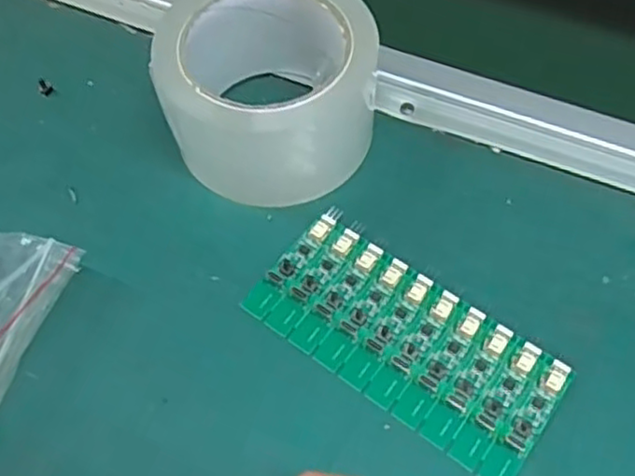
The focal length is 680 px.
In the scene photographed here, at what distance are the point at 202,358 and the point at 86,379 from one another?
5.0cm

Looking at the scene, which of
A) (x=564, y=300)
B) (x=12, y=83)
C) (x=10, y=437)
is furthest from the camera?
(x=12, y=83)

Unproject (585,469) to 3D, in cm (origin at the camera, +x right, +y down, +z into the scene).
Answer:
(10.9, 9.4, 27.3)

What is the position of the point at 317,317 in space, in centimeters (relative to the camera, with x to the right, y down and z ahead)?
(0.0, 3.7, 31.0)

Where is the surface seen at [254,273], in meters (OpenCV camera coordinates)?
(-0.030, 0.017, 0.324)

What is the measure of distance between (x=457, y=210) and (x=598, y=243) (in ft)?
0.230

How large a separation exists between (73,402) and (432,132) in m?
0.226

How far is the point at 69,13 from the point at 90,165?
0.393 feet

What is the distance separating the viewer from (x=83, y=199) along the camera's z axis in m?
0.351

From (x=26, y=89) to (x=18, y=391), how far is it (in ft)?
0.610

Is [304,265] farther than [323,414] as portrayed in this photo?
Yes

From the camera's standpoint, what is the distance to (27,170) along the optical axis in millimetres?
360

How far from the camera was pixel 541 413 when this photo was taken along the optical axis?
11.20 inches

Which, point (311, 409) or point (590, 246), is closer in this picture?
point (311, 409)

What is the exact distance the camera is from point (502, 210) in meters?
0.341

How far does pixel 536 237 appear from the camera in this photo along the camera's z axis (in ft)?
1.090

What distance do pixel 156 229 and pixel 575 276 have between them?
205 mm

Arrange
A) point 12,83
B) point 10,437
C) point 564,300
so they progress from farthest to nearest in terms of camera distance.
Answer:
point 12,83
point 564,300
point 10,437

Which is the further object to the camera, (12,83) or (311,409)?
(12,83)

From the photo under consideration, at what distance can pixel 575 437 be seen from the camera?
0.918ft

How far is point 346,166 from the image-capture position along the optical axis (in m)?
0.346

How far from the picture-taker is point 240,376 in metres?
0.298

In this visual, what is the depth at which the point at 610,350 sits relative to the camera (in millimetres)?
300
